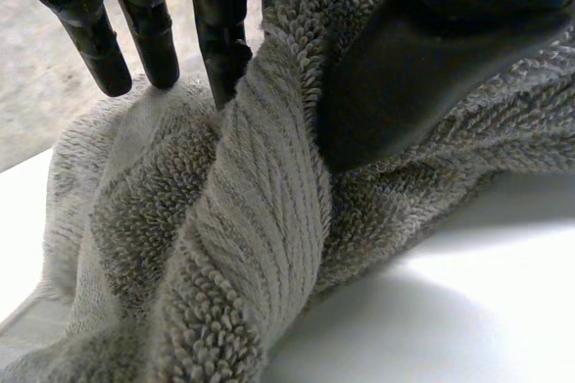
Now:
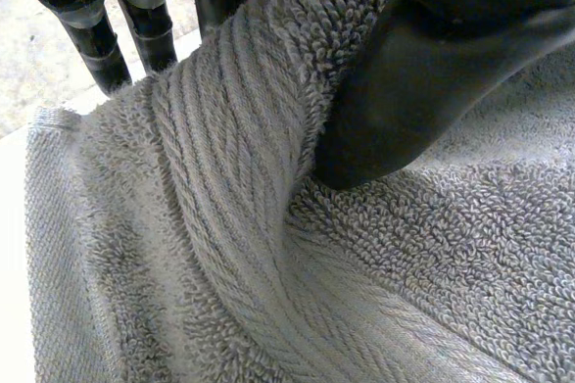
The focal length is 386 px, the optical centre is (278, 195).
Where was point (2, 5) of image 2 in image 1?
out of view
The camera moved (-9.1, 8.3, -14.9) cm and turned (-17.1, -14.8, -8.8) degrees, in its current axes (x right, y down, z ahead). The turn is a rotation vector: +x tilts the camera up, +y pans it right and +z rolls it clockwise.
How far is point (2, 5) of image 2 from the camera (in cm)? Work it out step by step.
Match in image 1: out of view, so can't triangulate
Depth by eye ≈ 53.3 cm
